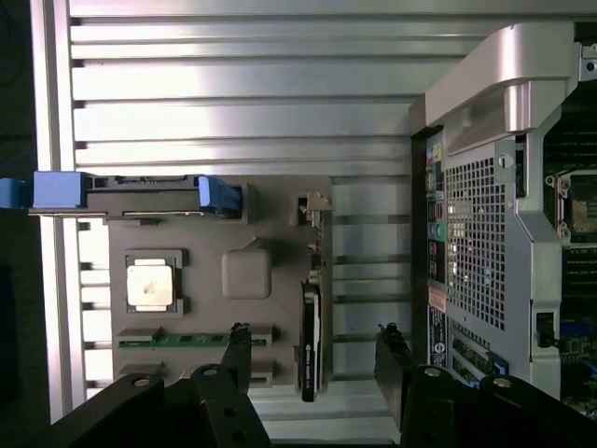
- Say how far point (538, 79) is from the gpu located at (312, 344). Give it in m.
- 0.23 meters
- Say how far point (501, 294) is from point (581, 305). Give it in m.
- 0.19 meters
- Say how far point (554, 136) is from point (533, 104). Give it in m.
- 0.19 meters
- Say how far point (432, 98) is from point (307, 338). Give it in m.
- 0.22 meters
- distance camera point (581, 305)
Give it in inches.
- 14 inches
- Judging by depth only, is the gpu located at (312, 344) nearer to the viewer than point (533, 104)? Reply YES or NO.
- NO
